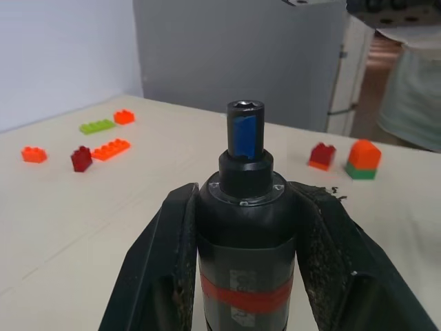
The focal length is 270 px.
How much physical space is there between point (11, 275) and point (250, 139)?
11.52 inches

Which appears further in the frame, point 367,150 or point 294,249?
point 367,150

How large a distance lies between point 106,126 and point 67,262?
14.42 inches

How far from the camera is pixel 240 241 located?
77 mm

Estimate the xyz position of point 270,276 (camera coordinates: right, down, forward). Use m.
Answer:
(0.015, 0.032, 0.082)

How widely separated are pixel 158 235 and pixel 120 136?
0.515 metres

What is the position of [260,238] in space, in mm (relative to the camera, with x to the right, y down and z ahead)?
(11, 20, 76)

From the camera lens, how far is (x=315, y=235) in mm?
72

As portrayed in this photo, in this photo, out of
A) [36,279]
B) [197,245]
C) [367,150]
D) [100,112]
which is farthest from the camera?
[100,112]

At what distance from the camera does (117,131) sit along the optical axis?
56.3cm

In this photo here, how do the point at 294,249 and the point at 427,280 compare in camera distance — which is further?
the point at 427,280

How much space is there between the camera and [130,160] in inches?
17.75

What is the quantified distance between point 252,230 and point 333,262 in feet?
0.072

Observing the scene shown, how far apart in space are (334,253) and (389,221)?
31.8 centimetres

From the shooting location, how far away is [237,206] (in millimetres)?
78

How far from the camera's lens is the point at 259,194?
3.14 inches

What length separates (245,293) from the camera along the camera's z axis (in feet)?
0.277

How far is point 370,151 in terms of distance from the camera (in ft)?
1.270

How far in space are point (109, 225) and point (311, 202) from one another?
0.951ft

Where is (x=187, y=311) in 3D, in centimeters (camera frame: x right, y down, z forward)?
(-0.8, 3.5, 6.6)

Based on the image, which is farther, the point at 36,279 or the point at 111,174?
the point at 111,174

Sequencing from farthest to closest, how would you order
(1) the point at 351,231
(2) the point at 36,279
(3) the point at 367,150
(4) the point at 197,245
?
(3) the point at 367,150
(2) the point at 36,279
(4) the point at 197,245
(1) the point at 351,231

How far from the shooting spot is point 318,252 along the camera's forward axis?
0.231 ft
